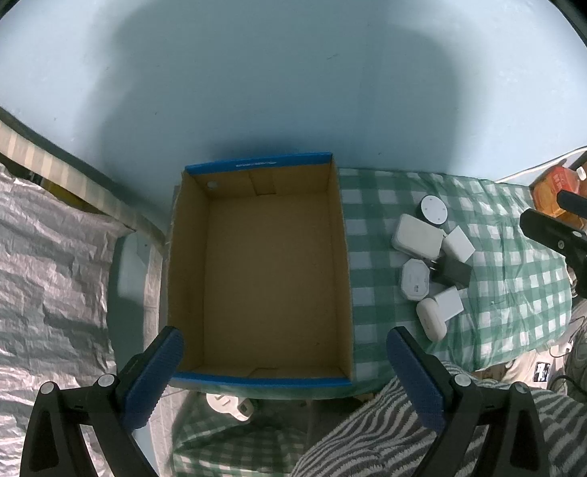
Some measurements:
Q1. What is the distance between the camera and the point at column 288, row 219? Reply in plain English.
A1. Roughly 42.4 centimetres from the viewpoint.

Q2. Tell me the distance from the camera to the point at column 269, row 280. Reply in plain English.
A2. The camera is 39.0 centimetres from the point at column 269, row 280.

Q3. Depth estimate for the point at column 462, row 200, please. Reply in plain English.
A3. It's roughly 42.5 centimetres from the lens.

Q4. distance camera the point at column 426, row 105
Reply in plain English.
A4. The point at column 426, row 105 sits about 28.7 centimetres away.

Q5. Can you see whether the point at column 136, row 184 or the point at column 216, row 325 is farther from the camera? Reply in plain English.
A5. The point at column 136, row 184, it's more distant.

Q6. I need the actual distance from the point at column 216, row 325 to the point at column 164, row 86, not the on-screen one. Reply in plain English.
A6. I get 36.6 centimetres.

